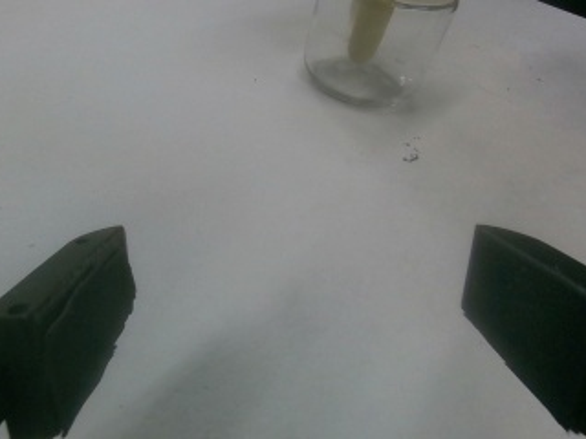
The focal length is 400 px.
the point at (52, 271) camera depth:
3 in.
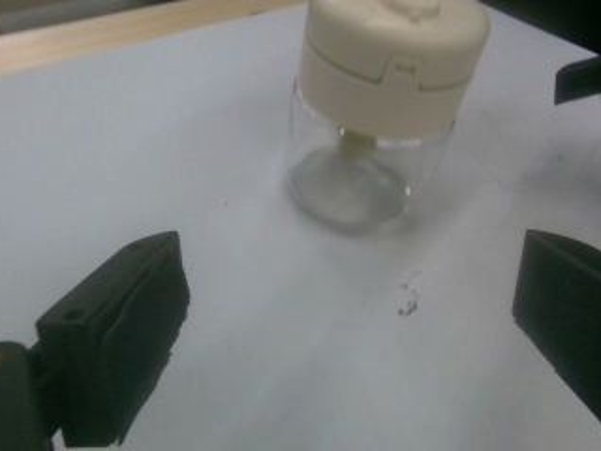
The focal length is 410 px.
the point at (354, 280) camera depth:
8 in.
